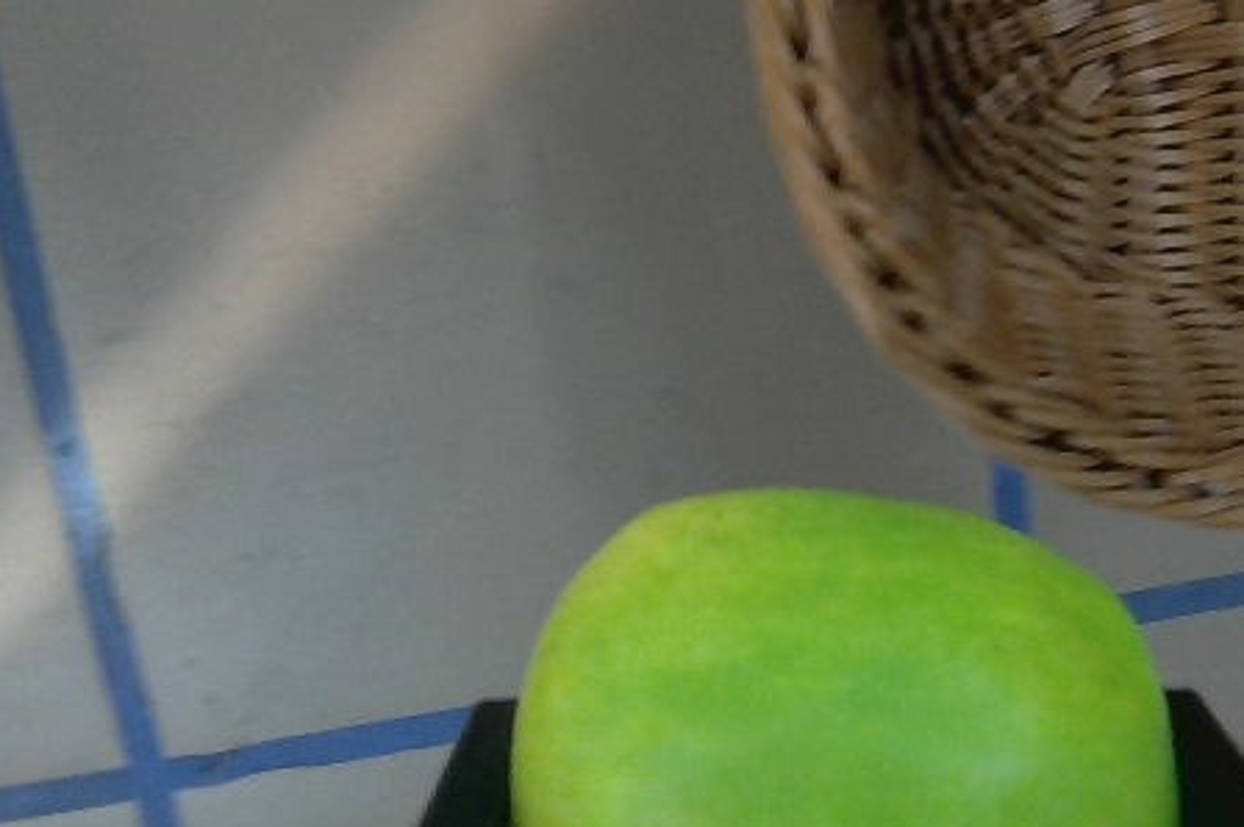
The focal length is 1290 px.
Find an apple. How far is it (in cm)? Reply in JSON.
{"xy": [828, 722], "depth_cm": 12.5}
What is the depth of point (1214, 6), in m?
0.319
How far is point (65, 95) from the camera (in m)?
0.306
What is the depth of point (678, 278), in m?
0.326
